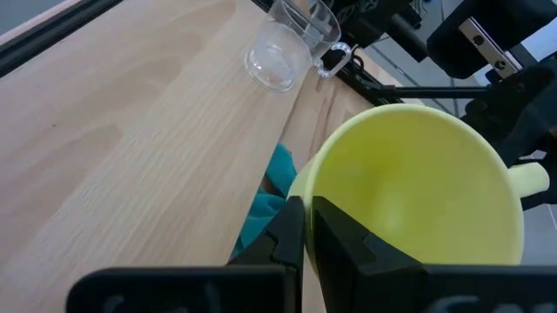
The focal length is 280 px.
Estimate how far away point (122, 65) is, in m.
0.236
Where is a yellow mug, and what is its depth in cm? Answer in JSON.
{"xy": [406, 169], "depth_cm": 14.2}
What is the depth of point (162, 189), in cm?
21.0
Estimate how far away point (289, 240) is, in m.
0.070
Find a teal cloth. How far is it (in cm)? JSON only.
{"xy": [267, 204], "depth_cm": 38.1}
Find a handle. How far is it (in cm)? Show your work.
Pixel: (528, 174)
Edges: (524, 164), (534, 193)
Size in pixels = √((534 − 524)² + (193 − 164)²) = 31 px
True size ≈ 1.7 cm
Depth = focal length × true size ÷ size in pixels = 280 × 1.7 ÷ 31 = 15.4 cm
